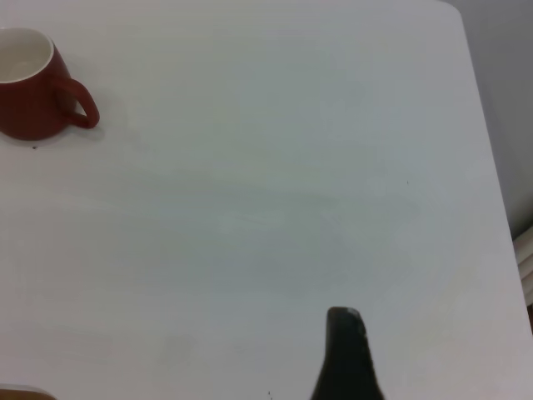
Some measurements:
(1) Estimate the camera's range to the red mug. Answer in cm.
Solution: 49.5 cm
